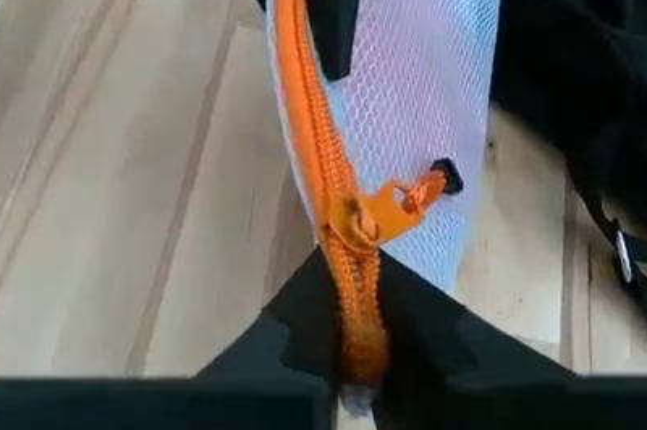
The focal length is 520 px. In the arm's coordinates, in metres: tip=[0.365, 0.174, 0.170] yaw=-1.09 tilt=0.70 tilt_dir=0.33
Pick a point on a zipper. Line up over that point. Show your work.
Zipper: pixel (330, 202)
Where the gripper would land: (344, 260)
Offset right in the picture ≈ -0.007 m
Offset up in the picture ≈ 0.007 m
Picture right, in the arm's axes = (cos(yaw), sin(yaw)) = (cos(-1.09), sin(-1.09)) = (0.462, -0.887)
Picture up, in the arm's axes = (-sin(yaw), cos(yaw)) = (0.887, 0.462)
Move = offset right × picture right + offset up × picture up = -0.007 × (0.462, -0.887) + 0.007 × (0.887, 0.462) = (0.003, 0.009) m
Target = tip + move = (0.365, 0.174) + (0.003, 0.009) = (0.368, 0.183) m
Distance to move = √(0.003² + 0.009²) = 0.009 m
Lined up before the move (within 0.02 m)? 0.009 < 0.02, so yes
